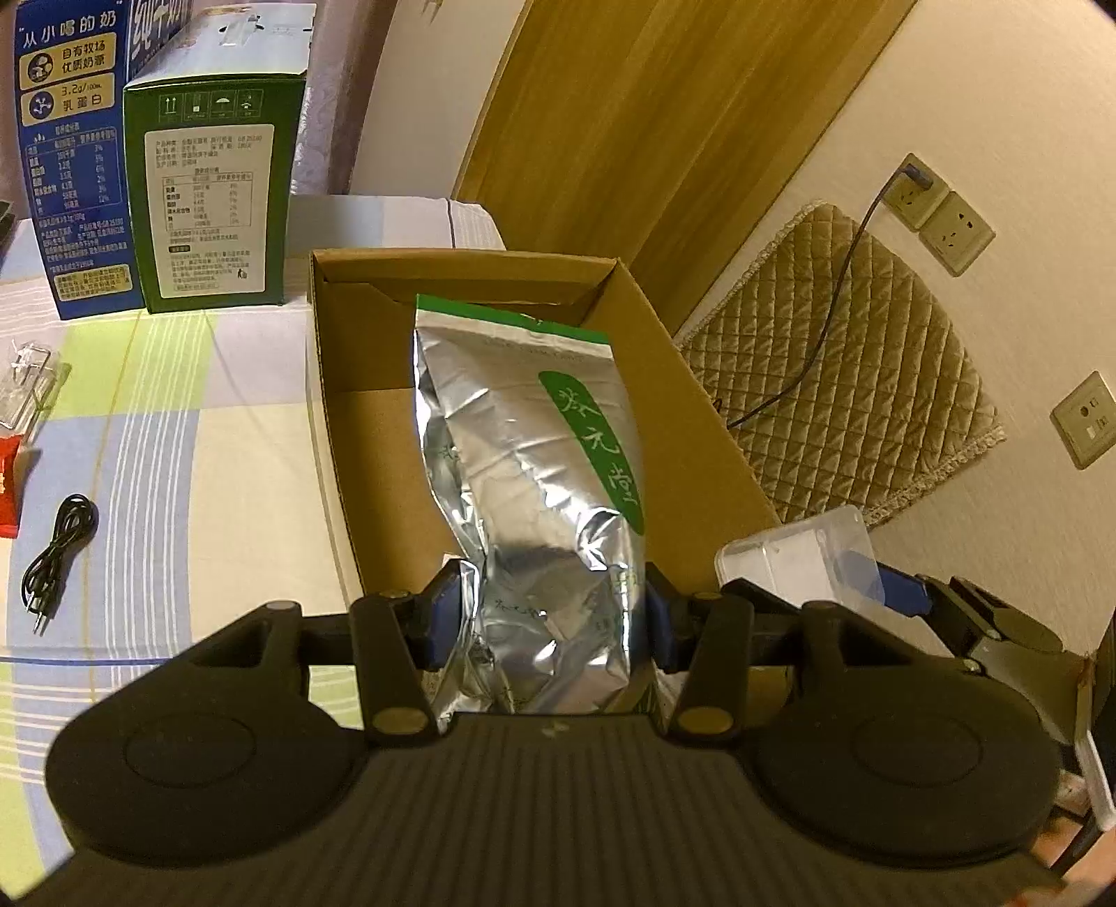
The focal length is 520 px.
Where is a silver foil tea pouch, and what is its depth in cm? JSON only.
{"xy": [529, 439], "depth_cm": 13.9}
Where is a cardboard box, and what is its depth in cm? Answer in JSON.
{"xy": [210, 118], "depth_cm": 22.5}
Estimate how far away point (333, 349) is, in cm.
31.8
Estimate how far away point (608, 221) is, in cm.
67.2
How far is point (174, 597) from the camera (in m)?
0.240
